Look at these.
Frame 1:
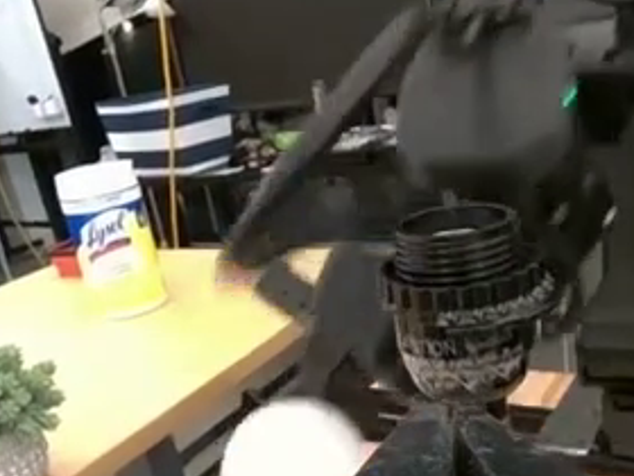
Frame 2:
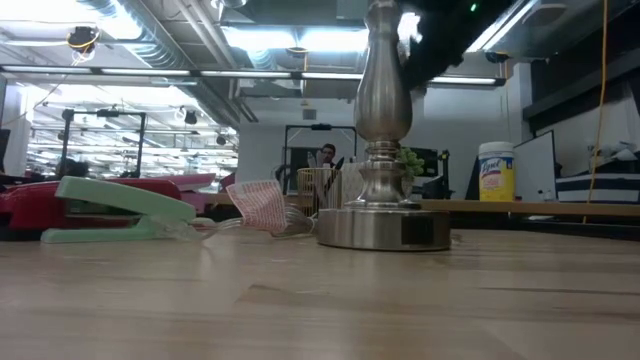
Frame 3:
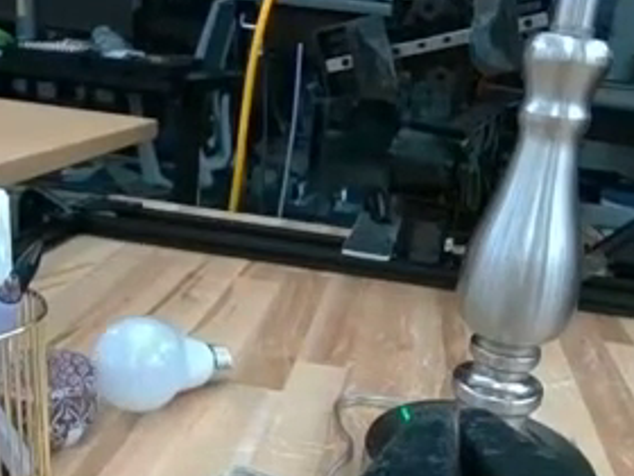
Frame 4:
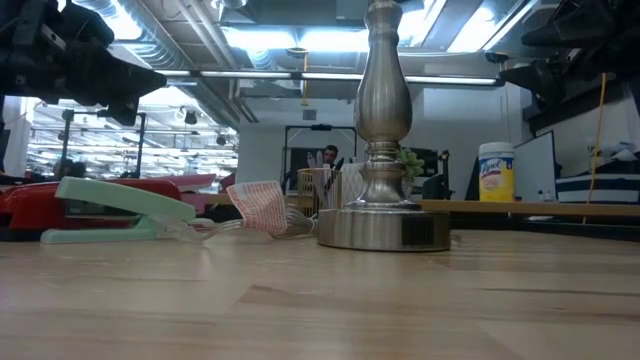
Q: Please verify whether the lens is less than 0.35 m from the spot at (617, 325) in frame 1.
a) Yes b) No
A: b)
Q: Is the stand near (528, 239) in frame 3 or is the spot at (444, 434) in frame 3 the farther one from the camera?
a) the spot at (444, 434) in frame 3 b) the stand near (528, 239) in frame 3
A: b)
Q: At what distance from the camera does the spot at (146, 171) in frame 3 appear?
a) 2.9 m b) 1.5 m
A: a)
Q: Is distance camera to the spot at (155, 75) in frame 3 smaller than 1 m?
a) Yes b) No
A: b)
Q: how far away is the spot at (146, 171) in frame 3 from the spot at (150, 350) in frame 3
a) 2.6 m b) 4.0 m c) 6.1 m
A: a)
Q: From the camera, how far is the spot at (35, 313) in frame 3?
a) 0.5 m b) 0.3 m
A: b)
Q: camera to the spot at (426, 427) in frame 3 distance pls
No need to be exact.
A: 0.1 m.
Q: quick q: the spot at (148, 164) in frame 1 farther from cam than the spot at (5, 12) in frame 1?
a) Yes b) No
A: b)
